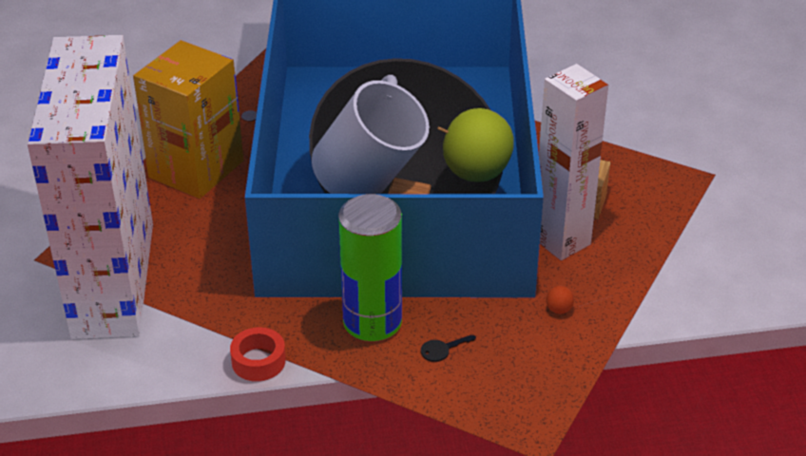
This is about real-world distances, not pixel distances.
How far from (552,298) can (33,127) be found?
47.7cm

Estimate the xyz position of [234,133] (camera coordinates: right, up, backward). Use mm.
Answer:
(-171, 96, -1409)

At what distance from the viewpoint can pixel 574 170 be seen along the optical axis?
1.26m

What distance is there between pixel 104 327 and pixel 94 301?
0.03 metres

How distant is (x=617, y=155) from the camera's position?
1450mm

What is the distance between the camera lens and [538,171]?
1.24m

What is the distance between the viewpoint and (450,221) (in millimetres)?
1227

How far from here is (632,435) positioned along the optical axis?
213.5 centimetres

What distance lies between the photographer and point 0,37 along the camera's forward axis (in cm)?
162.5

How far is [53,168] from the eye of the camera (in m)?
1.12

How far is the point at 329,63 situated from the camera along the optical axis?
5.142 feet

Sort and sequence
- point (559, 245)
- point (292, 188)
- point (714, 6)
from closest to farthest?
point (559, 245)
point (292, 188)
point (714, 6)

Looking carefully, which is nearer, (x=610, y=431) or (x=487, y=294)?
(x=487, y=294)

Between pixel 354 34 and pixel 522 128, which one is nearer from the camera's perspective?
pixel 522 128

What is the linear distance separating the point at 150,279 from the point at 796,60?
2.556 feet

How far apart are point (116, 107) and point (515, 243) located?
369 mm

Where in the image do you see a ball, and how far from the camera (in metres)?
(560, 299), 1.253 metres

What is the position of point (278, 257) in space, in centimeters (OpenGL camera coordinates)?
(-11.2, -2.7, -125.6)
